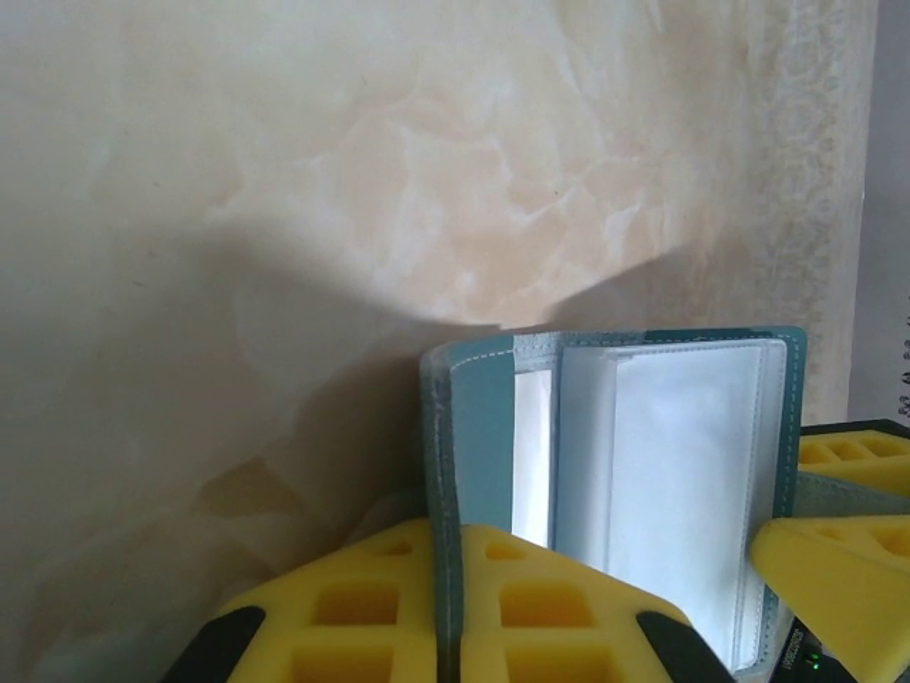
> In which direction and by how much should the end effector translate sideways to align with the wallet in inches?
right: 1.6
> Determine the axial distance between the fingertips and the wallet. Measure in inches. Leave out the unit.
1.2
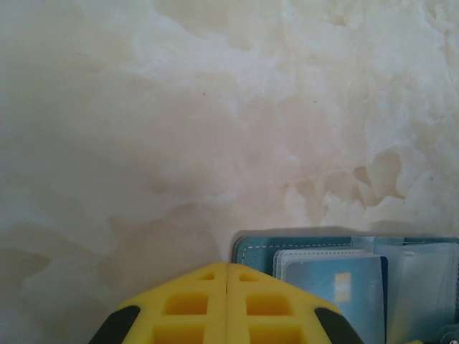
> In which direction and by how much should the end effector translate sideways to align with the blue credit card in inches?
right: 2.1
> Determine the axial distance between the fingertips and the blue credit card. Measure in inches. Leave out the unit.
0.6
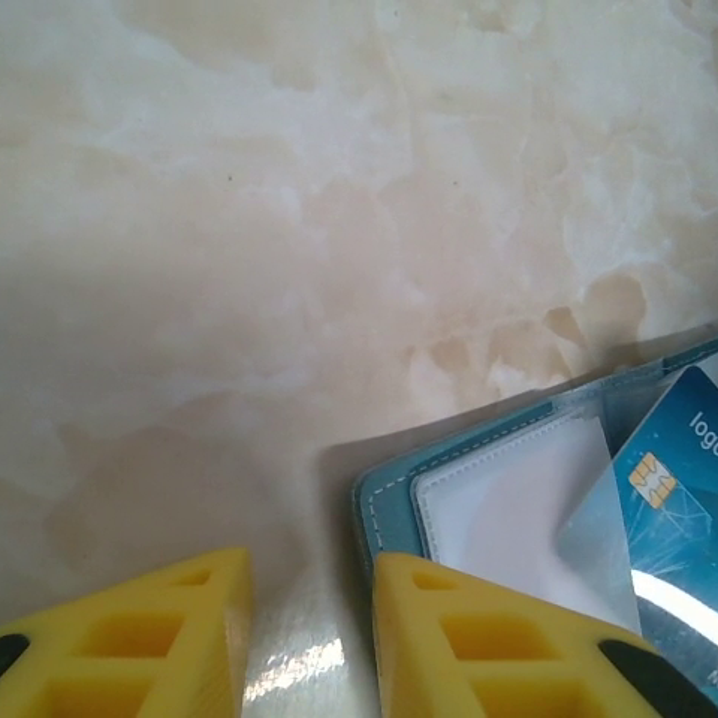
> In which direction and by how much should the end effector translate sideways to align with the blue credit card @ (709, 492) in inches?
right: 3.5
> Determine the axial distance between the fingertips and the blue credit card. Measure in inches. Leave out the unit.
1.5
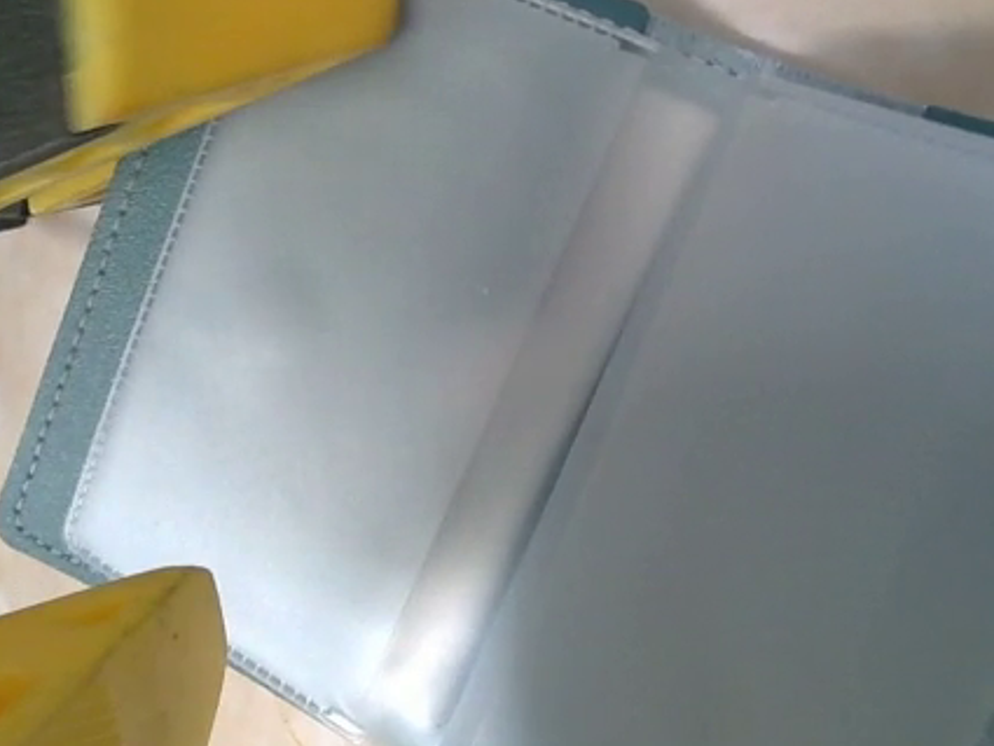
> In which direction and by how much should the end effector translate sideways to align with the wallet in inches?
right: 0.5
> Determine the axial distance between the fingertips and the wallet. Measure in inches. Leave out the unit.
0.4
